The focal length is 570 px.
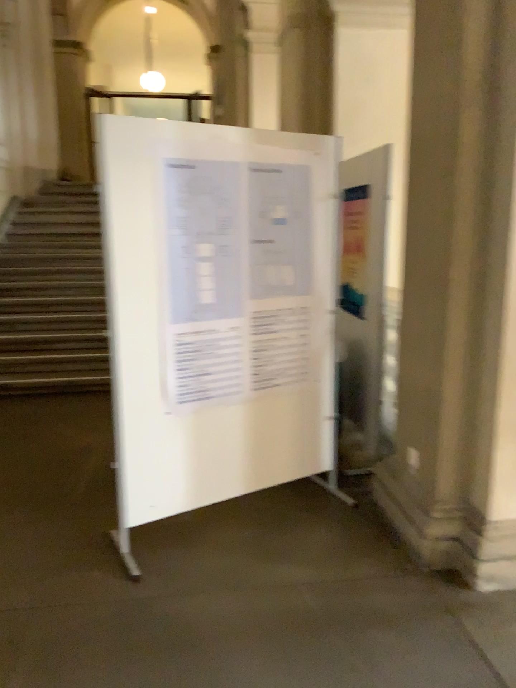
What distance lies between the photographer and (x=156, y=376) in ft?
8.48

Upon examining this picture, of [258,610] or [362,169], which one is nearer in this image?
[258,610]

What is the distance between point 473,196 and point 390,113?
8.47 ft

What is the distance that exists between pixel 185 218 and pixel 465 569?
194cm

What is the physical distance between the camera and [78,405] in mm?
4953

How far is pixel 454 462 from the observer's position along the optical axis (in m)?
2.54

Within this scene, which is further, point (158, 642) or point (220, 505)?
point (220, 505)

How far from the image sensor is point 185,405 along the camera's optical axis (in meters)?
2.67

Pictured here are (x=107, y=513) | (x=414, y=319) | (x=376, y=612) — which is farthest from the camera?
(x=107, y=513)

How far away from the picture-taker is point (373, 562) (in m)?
2.58

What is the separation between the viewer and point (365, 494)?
10.6 ft

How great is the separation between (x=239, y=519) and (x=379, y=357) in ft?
4.45

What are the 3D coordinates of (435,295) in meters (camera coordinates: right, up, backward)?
(0.78, 0.21, -2.53)

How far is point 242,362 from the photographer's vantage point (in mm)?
2795

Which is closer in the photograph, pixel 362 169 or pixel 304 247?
pixel 304 247

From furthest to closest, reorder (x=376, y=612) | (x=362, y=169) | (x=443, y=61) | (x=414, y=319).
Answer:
1. (x=362, y=169)
2. (x=414, y=319)
3. (x=443, y=61)
4. (x=376, y=612)

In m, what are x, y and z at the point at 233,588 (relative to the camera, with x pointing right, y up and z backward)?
(-0.11, -1.03, -2.39)

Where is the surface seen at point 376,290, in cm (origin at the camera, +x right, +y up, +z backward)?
(72, 32, -352)

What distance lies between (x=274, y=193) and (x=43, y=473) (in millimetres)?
2242

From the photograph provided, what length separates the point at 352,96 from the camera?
4.63 m

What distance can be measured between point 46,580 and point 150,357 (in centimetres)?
106

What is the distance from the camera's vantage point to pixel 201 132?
8.29 ft

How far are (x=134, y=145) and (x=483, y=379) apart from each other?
1.75 m
